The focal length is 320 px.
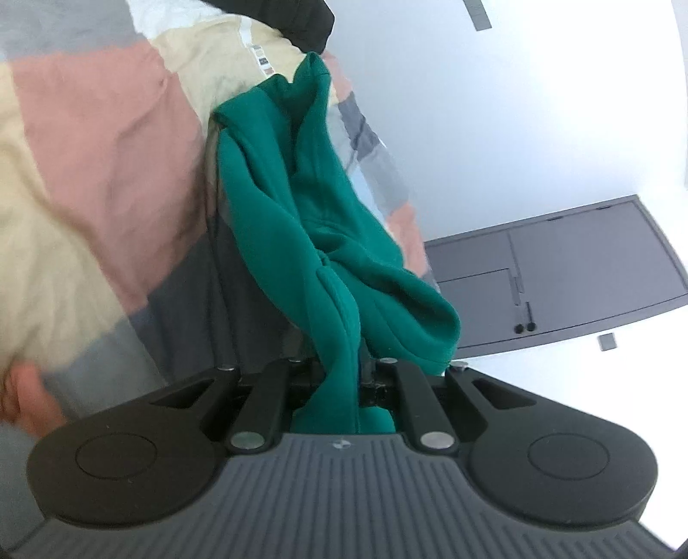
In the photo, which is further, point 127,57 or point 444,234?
point 444,234

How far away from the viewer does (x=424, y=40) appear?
1.250 m

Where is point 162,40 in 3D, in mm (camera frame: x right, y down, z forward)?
(-208, -268, 245)

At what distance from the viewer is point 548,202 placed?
68.54 inches

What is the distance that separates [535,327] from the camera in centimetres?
138.6

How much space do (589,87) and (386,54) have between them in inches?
44.79

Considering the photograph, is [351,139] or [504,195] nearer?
[351,139]

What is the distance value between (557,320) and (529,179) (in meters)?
0.880

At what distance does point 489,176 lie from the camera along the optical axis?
5.692 ft

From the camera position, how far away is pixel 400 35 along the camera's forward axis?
49.61 inches

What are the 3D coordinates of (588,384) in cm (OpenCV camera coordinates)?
(105.0, 46.7, 104.7)

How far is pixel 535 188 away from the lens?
67.01 inches

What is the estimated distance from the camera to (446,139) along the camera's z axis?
5.373ft

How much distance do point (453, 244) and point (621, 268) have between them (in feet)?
3.748

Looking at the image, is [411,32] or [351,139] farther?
[411,32]

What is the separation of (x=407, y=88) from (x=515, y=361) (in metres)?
1.469

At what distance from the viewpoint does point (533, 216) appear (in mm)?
1847

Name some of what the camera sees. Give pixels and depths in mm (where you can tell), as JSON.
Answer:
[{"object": "patchwork bed cover", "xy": [99, 142]}, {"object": "green fleece garment", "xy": [300, 206]}, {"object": "grey door", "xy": [559, 275], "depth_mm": 1503}]
